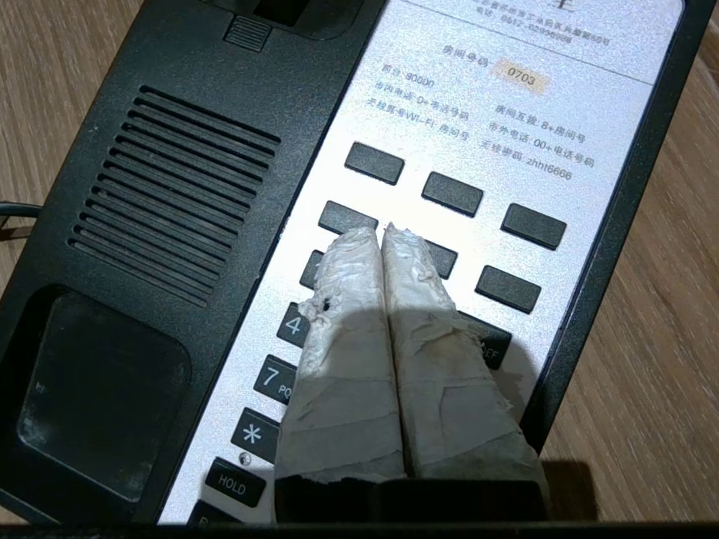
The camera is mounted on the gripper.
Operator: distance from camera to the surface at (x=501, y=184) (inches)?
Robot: 5.1
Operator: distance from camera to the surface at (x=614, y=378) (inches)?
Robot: 6.8
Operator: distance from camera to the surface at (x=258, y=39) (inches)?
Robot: 5.6
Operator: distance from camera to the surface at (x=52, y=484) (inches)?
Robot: 5.4
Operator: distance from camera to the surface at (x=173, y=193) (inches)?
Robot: 5.4
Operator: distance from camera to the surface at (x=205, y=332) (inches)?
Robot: 5.2
